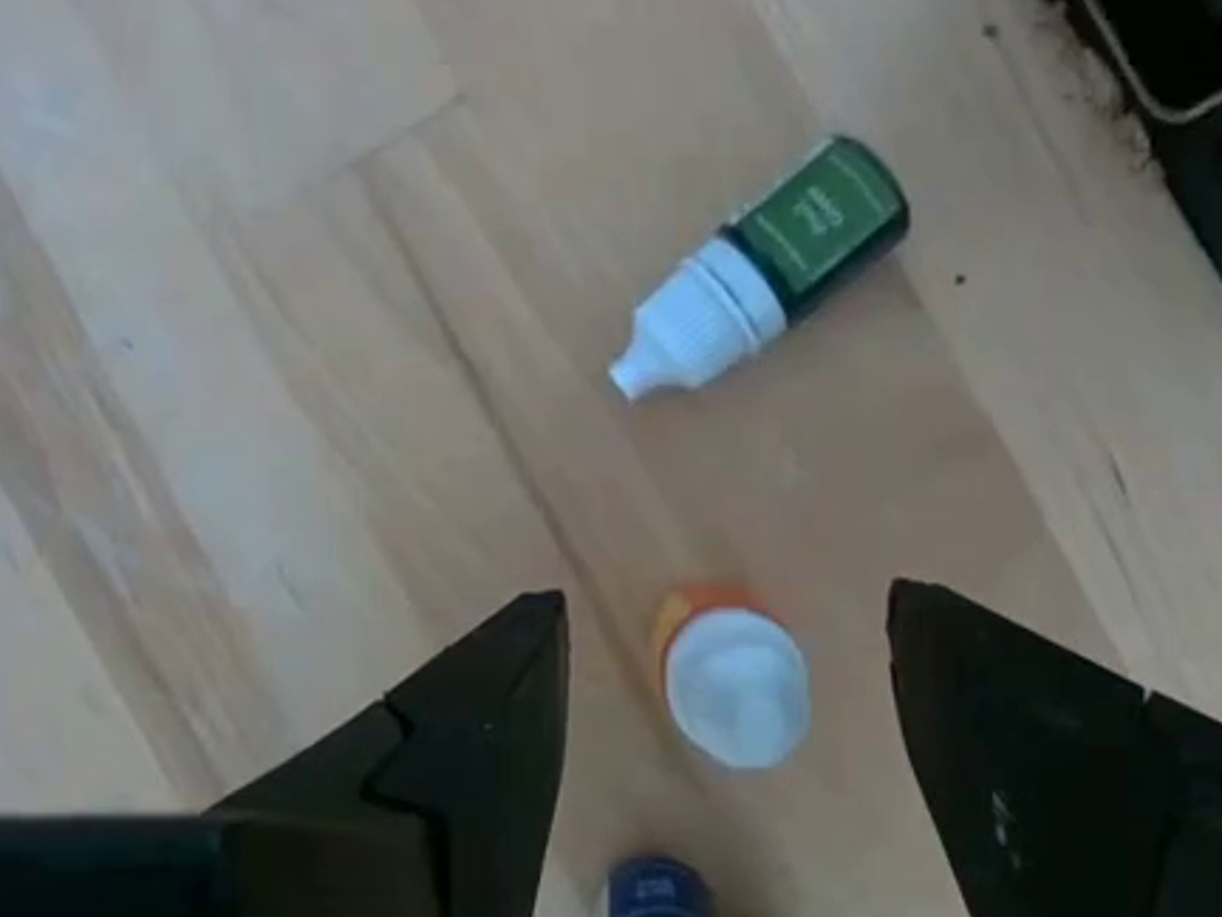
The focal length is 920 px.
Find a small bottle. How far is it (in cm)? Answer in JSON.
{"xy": [830, 222], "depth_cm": 12.6}
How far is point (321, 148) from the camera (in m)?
0.143
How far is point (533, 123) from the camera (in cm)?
14.3
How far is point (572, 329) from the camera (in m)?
0.143
